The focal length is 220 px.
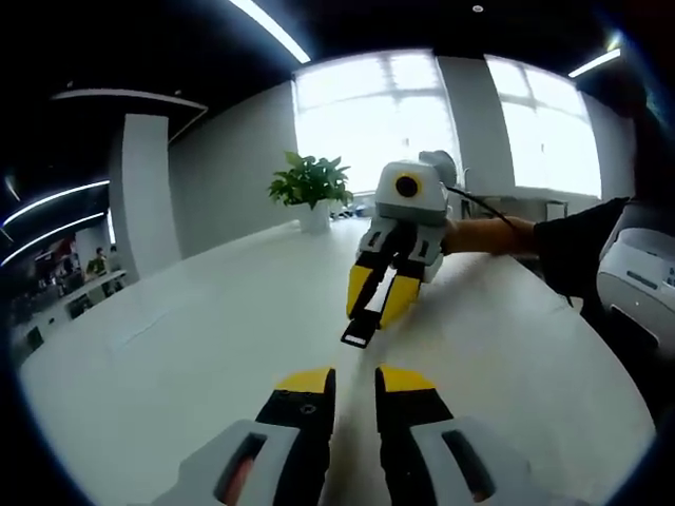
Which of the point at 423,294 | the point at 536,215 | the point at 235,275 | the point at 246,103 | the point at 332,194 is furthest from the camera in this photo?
the point at 246,103

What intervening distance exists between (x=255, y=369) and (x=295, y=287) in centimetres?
18.3

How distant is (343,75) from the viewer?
199.4cm

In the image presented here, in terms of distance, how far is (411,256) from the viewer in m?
0.205

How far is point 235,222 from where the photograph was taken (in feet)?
9.069

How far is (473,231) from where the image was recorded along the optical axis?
0.976 ft

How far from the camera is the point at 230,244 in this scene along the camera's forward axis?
1.024 metres

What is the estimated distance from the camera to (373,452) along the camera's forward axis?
0.281 ft

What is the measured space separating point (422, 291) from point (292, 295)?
17.3cm

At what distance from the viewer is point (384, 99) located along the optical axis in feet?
6.609

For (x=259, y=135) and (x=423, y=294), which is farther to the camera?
(x=259, y=135)

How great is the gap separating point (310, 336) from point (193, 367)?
0.124 meters

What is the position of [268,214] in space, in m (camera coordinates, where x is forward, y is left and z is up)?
(2.637, 0.986, 0.631)

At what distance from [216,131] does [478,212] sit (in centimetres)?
353.6

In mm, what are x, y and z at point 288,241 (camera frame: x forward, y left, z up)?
(768, 207, 81)

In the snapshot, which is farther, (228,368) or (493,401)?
(228,368)

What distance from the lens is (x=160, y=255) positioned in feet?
6.555
